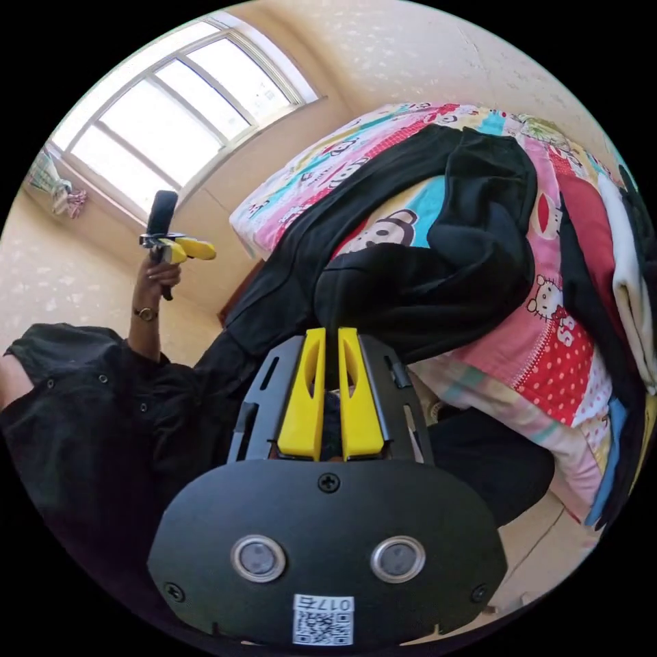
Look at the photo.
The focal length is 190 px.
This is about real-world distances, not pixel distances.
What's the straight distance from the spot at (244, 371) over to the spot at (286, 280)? 22.6 cm.
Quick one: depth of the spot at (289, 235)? 43.7 cm.
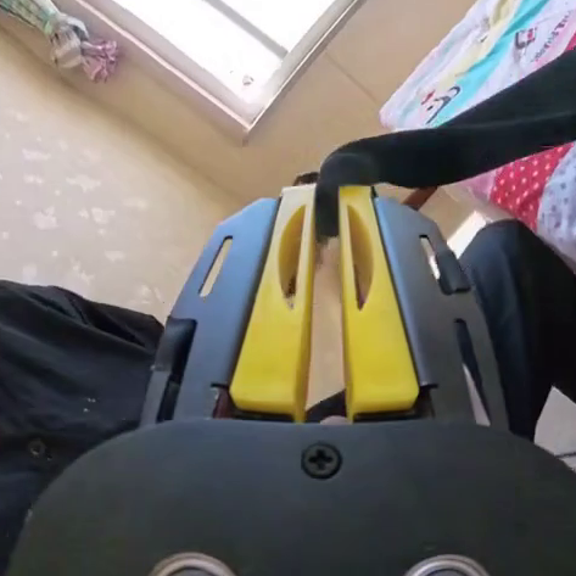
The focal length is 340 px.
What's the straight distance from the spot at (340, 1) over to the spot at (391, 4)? 28.5 cm.
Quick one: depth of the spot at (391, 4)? 121.4 cm.
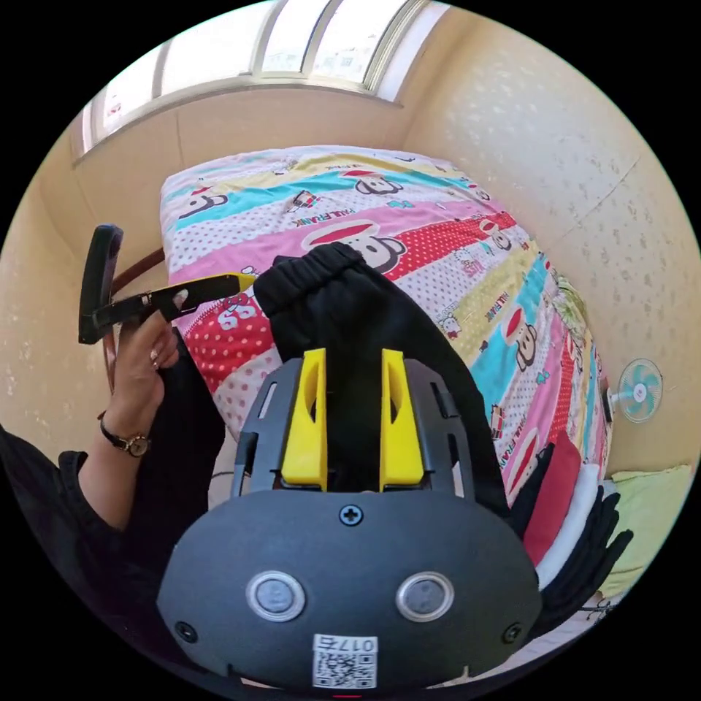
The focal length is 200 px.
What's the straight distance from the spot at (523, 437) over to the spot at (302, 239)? 75.0 cm.
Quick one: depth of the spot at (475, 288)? 51.5 cm.
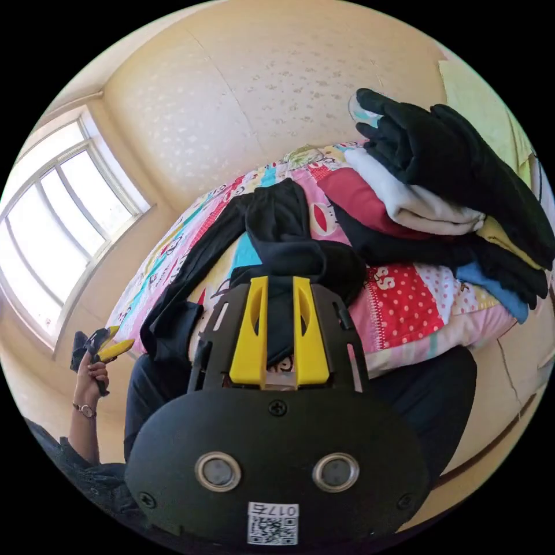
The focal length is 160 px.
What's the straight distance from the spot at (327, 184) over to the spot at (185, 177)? 202.6 cm.
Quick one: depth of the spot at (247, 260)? 45.3 cm.
